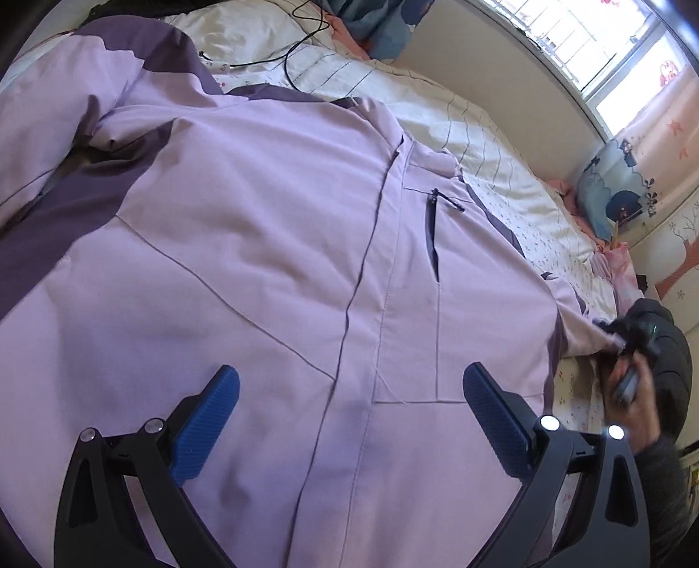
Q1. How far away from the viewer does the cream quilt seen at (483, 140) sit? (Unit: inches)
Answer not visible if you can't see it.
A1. About 22.7 in from the camera.

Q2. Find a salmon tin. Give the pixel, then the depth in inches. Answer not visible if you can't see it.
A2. not visible

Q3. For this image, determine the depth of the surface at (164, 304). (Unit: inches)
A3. Roughly 4.7 in.

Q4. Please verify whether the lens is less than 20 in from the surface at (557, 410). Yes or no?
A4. Yes.

